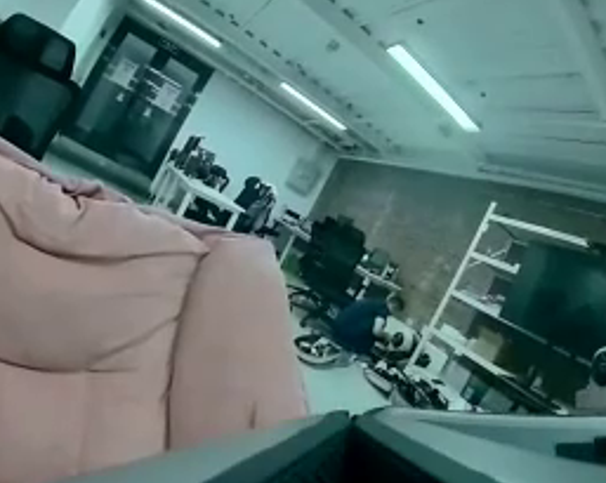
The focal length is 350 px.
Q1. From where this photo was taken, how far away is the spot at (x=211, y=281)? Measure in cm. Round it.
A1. Approximately 55 cm.

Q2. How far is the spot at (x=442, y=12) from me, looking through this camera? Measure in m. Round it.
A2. It's roughly 2.43 m from the lens.

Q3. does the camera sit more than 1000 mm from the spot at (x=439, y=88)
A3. Yep

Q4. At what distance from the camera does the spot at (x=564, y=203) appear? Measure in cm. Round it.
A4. Depth: 324 cm.

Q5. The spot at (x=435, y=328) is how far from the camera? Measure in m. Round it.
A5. It's about 3.43 m away.

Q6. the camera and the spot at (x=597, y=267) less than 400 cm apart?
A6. Yep

